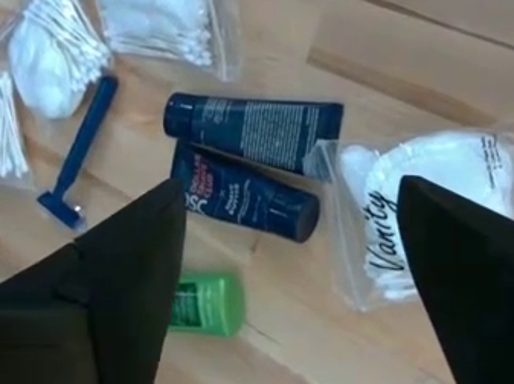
Measured only along the gripper's pointing direction, how far away from the fingertips is the tubes at [246, 195], in inches?
=> 6.3
Is the tool tip left of the tubes at [246, 195]? Return a boolean.
=> False
